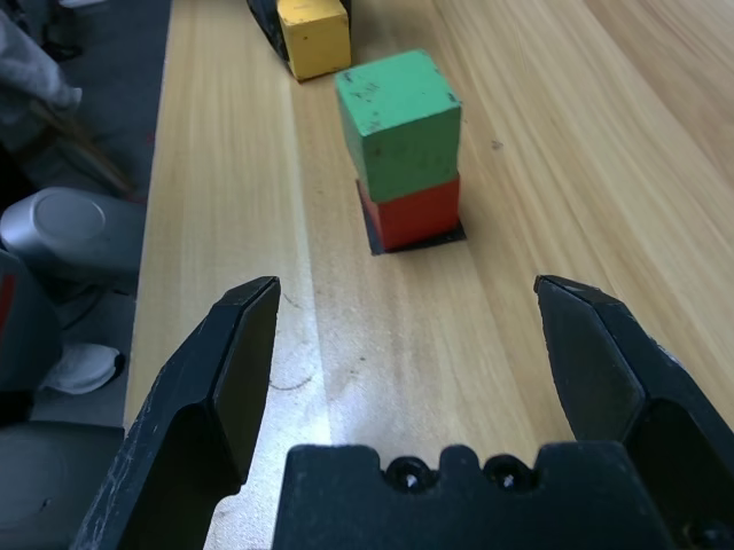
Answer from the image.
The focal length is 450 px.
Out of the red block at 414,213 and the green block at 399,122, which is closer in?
The green block is in front.

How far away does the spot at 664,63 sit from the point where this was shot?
It's roughly 11.1 inches from the lens.

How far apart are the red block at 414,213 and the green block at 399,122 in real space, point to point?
It comes to 2.1 inches.

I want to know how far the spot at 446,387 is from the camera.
I'd say 7.5 inches.

